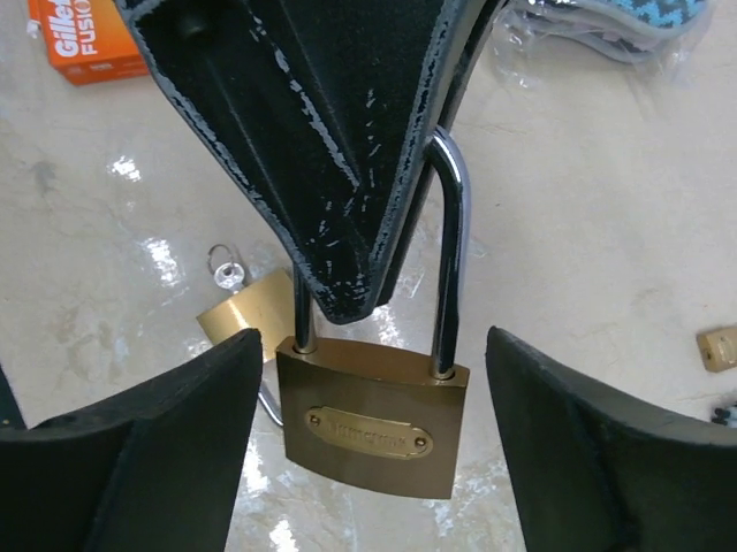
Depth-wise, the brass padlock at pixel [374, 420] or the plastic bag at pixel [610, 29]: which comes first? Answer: The brass padlock.
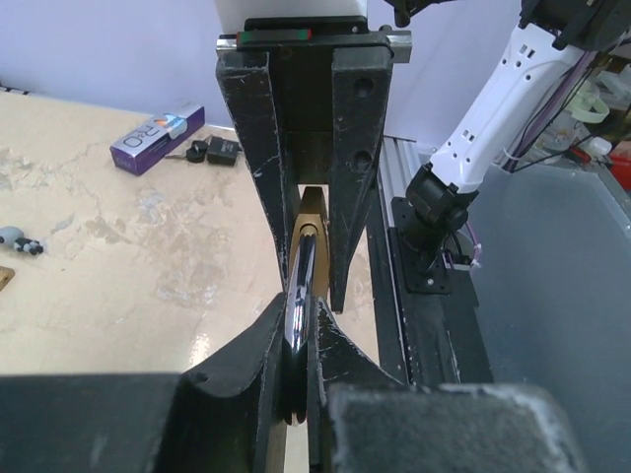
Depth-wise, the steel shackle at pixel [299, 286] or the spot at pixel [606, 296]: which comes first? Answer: The steel shackle at pixel [299, 286].
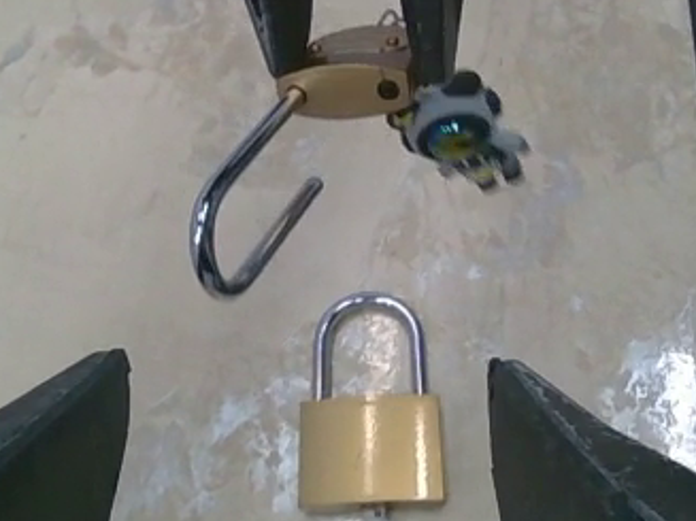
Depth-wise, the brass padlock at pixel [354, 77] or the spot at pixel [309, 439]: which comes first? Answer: The brass padlock at pixel [354, 77].
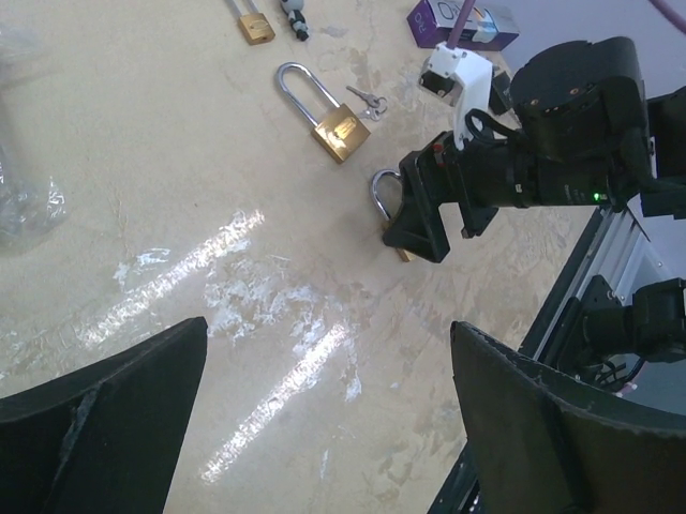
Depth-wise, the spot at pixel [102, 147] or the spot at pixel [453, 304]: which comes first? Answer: The spot at pixel [102, 147].
